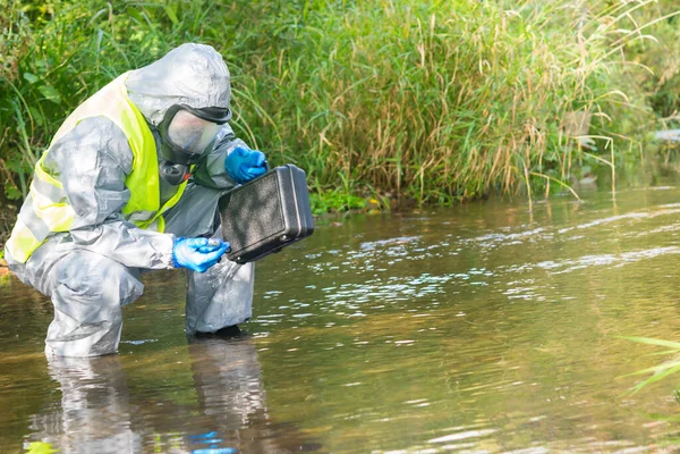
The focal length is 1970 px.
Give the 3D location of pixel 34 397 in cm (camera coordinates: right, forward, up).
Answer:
(-91, 585, -51)

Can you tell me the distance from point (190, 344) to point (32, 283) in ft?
1.99

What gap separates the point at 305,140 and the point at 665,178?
302 centimetres

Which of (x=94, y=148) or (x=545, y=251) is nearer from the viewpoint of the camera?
(x=94, y=148)

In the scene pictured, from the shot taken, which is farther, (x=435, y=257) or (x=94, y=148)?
(x=435, y=257)

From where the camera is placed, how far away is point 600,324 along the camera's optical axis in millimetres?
6437

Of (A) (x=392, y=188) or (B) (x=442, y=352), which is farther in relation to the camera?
(A) (x=392, y=188)

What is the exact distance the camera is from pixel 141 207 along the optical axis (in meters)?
6.86

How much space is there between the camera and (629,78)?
21.9 metres

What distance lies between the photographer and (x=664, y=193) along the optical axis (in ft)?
43.1

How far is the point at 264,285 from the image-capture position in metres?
9.00

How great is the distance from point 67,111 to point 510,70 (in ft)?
9.78

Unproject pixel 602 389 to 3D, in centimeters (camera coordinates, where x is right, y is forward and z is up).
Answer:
(67, 502, -41)

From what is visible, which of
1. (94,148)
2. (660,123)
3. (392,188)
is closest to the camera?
(94,148)

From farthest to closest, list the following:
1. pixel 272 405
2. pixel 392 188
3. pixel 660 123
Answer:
1. pixel 660 123
2. pixel 392 188
3. pixel 272 405

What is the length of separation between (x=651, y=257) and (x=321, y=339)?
2.42 meters

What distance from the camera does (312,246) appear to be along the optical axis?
11.0m

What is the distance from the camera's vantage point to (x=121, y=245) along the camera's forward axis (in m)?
6.52

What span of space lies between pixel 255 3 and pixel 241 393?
8.26 meters

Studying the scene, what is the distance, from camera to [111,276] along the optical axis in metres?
6.64

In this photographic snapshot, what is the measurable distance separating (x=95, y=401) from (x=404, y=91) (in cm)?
742

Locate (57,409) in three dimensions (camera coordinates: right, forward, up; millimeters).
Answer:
(-798, 5570, -513)

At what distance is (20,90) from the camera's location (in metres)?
11.2
